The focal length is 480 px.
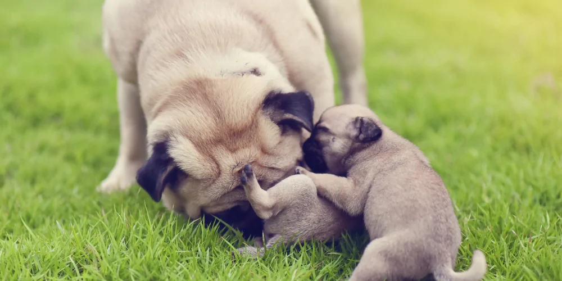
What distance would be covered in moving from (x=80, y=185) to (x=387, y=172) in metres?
2.66

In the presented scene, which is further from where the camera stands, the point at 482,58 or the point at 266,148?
the point at 482,58

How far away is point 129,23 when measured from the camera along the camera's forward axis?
3.37 metres

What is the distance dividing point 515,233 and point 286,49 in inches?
69.6

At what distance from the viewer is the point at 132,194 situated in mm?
3713

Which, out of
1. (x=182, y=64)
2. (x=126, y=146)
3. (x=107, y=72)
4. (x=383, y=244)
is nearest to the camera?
(x=383, y=244)

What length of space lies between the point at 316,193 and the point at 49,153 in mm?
3163

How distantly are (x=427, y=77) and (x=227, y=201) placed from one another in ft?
14.9

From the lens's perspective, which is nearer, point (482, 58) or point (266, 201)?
point (266, 201)

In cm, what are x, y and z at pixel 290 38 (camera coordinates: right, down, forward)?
(6, -68, 322)

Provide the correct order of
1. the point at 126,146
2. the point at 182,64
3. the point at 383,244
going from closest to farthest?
the point at 383,244, the point at 182,64, the point at 126,146

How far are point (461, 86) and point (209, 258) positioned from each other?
462cm

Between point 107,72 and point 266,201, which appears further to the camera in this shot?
point 107,72

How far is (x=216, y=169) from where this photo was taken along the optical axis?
2525 millimetres

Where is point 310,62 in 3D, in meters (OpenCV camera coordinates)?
(0.20, -0.52, 3.26)

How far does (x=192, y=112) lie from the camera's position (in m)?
2.62

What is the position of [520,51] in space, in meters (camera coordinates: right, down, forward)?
(3.63, -1.34, 7.34)

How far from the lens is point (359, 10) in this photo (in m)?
4.66

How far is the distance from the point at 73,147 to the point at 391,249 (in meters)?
3.59

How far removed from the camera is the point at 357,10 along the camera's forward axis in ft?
14.8

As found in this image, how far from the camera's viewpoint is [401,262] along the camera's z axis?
7.35 feet

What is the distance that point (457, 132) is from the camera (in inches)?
191

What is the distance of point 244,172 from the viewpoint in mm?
2381
